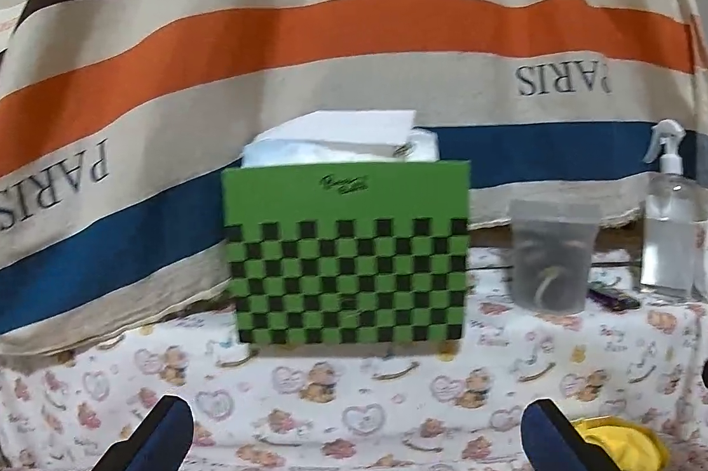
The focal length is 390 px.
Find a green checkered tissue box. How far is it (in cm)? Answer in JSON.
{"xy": [347, 270], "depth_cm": 27.6}
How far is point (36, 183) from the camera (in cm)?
24.3
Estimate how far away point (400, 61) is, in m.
0.33
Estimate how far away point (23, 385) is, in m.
0.34
